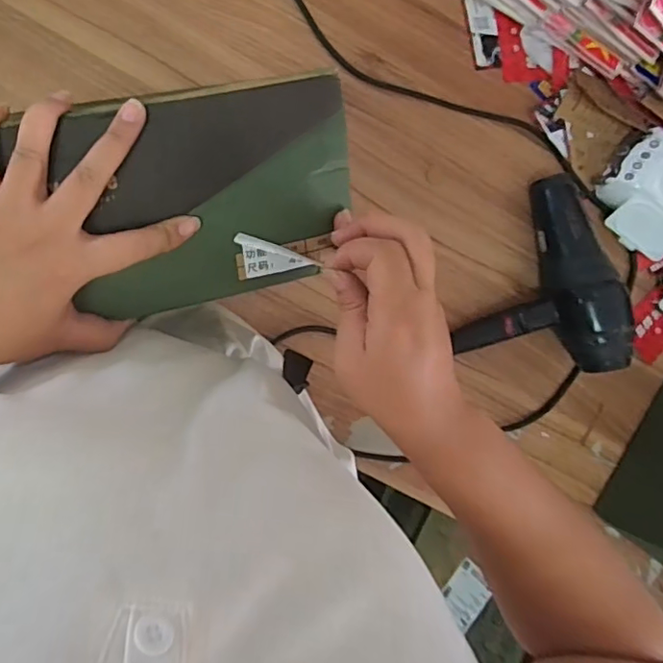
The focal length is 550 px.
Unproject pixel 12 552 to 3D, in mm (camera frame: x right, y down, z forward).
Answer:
(-105, 71, 177)

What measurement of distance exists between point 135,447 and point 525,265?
0.626m

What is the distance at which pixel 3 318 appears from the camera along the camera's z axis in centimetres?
26.6

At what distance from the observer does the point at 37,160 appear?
0.268 meters

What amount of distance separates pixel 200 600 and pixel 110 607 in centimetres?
3.0

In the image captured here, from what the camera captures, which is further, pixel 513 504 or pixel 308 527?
pixel 513 504

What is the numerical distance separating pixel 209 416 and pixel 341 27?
566mm

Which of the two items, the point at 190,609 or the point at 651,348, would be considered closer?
the point at 190,609

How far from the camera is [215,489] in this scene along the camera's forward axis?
0.232 metres

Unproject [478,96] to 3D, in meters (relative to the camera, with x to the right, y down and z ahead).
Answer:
(0.186, -0.312, 0.717)

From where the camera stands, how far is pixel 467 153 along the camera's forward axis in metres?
0.724

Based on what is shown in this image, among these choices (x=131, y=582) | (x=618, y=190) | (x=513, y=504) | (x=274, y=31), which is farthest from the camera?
(x=618, y=190)

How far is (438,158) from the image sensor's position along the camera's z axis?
0.709 meters

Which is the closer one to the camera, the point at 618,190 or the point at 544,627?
the point at 544,627

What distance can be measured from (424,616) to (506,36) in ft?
2.359

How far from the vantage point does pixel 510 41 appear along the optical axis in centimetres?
72.3

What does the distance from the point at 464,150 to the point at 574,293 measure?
22.2 centimetres

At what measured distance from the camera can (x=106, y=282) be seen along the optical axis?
1.038 ft

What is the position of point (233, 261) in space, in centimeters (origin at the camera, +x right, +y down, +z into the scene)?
(-6.6, -4.7, 35.0)

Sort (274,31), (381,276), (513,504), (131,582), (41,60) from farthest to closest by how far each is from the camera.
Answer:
(274,31) → (41,60) → (513,504) → (381,276) → (131,582)

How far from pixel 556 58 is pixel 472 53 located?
4.38 inches

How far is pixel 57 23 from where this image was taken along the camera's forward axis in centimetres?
55.4

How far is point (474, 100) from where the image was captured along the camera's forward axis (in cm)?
71.6
